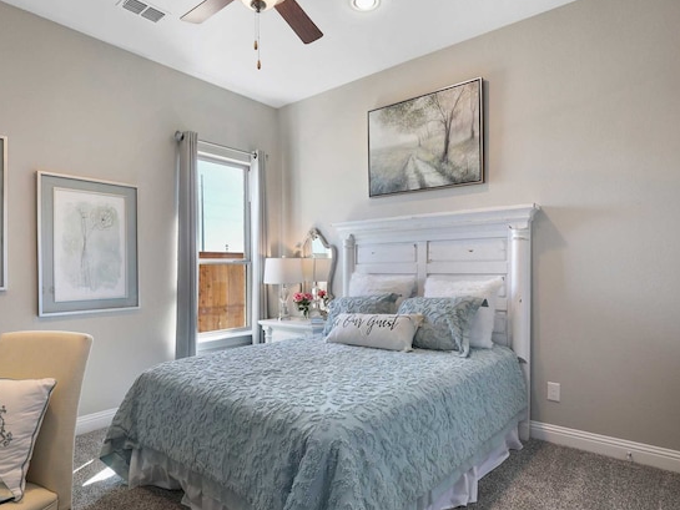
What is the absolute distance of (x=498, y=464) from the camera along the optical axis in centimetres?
253

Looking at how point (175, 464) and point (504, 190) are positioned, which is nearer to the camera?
point (175, 464)

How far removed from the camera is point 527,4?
2907mm

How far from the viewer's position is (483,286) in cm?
298

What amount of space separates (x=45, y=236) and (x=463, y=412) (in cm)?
292

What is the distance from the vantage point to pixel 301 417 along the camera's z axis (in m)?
1.59

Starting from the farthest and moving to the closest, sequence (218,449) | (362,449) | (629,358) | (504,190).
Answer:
(504,190)
(629,358)
(218,449)
(362,449)

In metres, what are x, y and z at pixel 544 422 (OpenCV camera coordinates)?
(1.41, 1.15, 2.94)

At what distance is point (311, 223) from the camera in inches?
173

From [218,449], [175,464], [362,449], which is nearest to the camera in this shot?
[362,449]

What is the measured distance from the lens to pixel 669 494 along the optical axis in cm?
222

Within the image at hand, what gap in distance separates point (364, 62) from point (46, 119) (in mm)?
2486

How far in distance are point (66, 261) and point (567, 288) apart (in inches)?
138

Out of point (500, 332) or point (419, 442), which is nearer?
point (419, 442)

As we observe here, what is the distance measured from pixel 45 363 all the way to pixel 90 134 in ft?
6.92

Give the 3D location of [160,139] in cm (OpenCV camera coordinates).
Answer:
(-154, -99, 362)

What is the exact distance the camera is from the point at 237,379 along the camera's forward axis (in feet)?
6.75

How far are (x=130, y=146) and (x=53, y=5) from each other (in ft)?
3.32

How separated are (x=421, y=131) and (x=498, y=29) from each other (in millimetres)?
892

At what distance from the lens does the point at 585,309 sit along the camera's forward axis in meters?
2.81

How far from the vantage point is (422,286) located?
11.3 feet

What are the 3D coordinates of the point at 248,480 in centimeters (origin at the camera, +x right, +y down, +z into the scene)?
(-35, 87, 163)

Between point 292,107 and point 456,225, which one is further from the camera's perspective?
point 292,107
